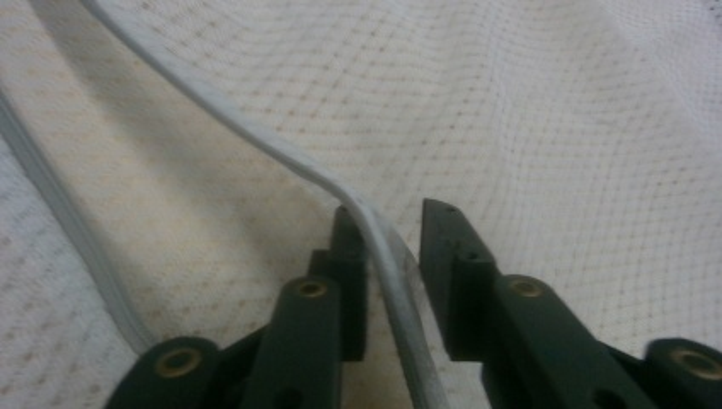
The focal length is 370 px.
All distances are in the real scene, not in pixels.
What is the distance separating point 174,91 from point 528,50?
0.539ft

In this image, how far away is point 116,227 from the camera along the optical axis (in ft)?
0.275

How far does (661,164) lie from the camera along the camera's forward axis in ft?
0.608

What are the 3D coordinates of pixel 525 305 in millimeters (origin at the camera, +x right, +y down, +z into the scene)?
(29, 18, 65)

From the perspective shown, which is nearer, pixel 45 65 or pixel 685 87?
pixel 45 65

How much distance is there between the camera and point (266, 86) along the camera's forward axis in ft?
0.421

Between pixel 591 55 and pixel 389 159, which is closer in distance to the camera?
pixel 389 159

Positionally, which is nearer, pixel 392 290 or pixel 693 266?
pixel 392 290

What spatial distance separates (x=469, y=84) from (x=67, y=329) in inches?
6.02

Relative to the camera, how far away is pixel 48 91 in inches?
3.36

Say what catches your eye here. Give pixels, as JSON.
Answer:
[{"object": "white mesh bag", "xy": [554, 111]}]

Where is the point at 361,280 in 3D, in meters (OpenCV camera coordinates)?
(0.000, 0.016, 0.077)

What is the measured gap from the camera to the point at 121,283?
82 millimetres

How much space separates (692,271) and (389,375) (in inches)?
6.66

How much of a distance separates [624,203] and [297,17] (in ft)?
0.550

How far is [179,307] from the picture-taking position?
84 millimetres

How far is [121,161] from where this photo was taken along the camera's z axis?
87 millimetres

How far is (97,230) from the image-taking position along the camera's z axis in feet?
0.271
